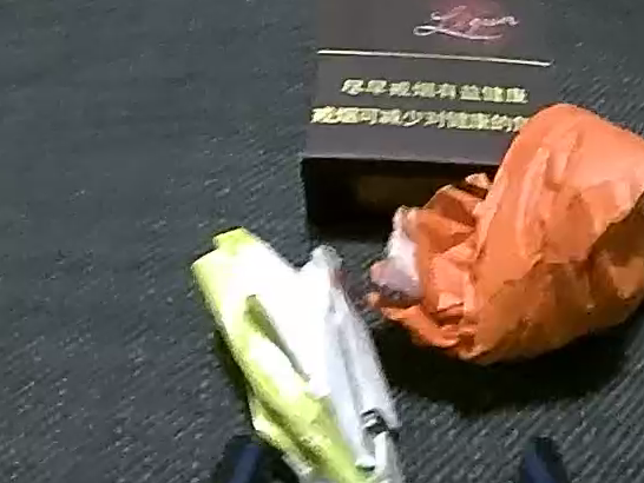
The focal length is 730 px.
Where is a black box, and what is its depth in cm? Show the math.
Pixel: (428, 32)
Edge pixels: (313, 85), (553, 65)
Size in pixels = sqrt((553 - 313)^2 + (85 - 65)^2) = 241 px
Physical size ≈ 5.5 cm
Distance from the camera = focal length * physical size / size in pixels = 730 * 5.5 / 241 = 16.7 cm
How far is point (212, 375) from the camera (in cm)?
13.9
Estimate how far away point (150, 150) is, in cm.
17.4
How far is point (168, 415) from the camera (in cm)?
13.3
